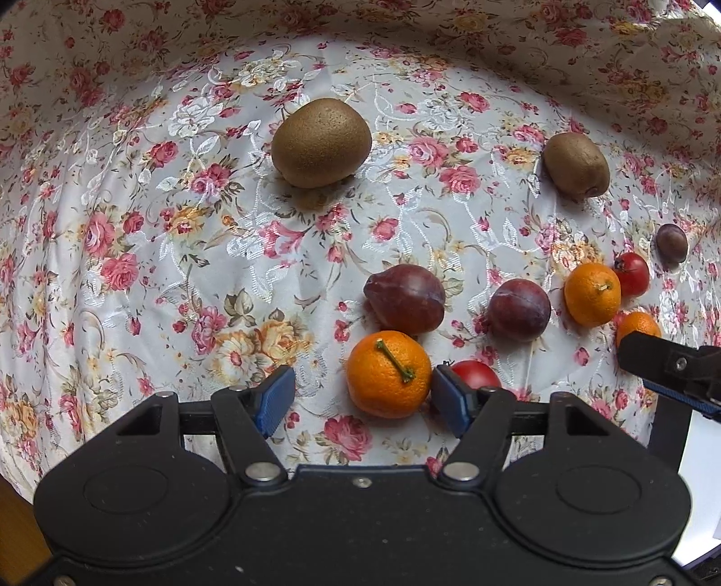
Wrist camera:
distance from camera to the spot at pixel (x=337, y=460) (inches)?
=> 6.4 inches
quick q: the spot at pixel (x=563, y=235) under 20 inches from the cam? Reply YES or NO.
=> YES
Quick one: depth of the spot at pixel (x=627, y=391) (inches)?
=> 7.5 inches
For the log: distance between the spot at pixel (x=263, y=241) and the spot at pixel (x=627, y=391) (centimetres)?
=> 27.9 centimetres
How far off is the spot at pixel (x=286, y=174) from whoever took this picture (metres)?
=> 0.176 metres
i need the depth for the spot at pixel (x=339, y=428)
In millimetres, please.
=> 168 millimetres
